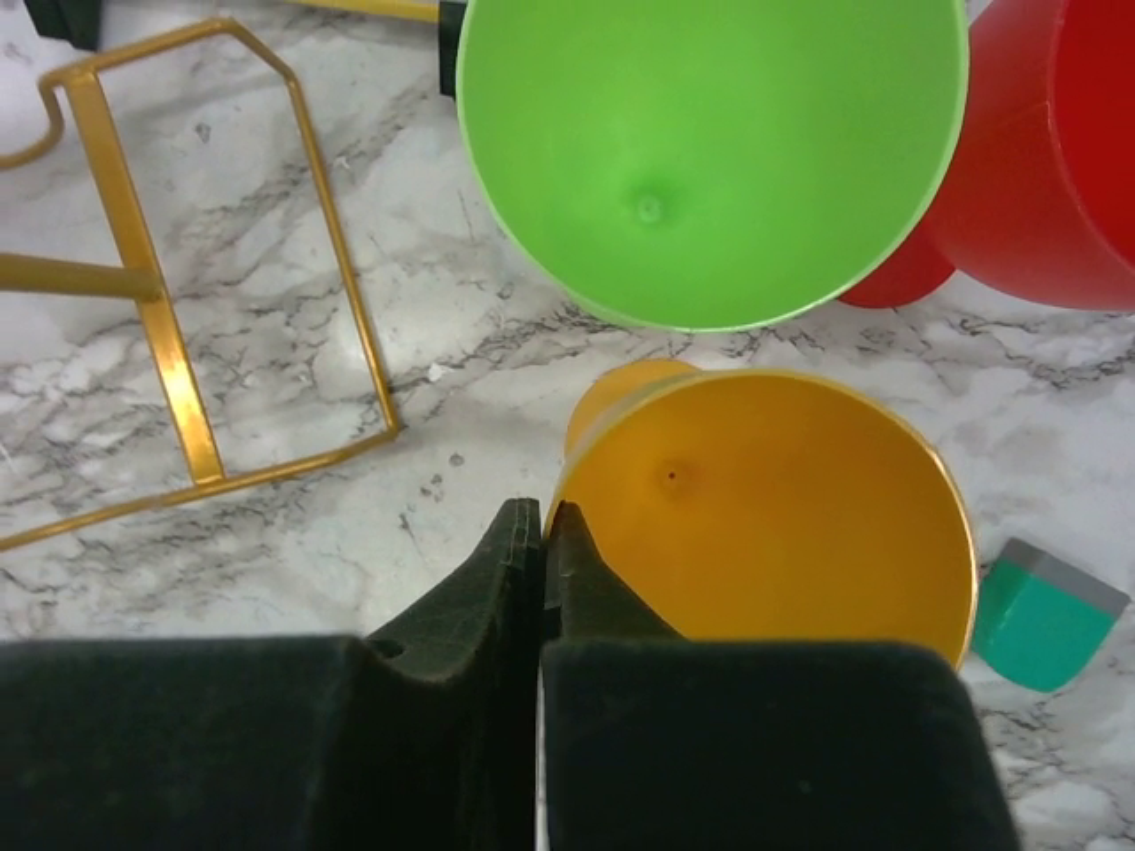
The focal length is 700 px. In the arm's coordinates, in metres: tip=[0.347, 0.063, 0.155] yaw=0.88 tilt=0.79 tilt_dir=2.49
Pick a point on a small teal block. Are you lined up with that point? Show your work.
Small teal block: at (1047, 616)
Going straight down, the gripper lands at: (572, 449)
Gap right in the image ≈ 0.188 m
Gap up in the image ≈ -0.068 m
Image right, in the arm's axes = (cos(yaw), sin(yaw)) = (cos(0.88), sin(0.88)) = (0.637, 0.771)
Image up, in the arm's axes = (-sin(yaw), cos(yaw)) = (-0.771, 0.637)
Move = gap right * image right + gap up * image up = 0.188 * (0.637, 0.771) + (-0.068) * (-0.771, 0.637) = (0.172, 0.102) m
Target = tip + move = (0.347, 0.063) + (0.172, 0.102) = (0.519, 0.165) m
Length of the move = sqrt(0.172^2 + 0.102^2) = 0.200 m
Lined up (within 0.02 m)? 0.200 >= 0.02, so no
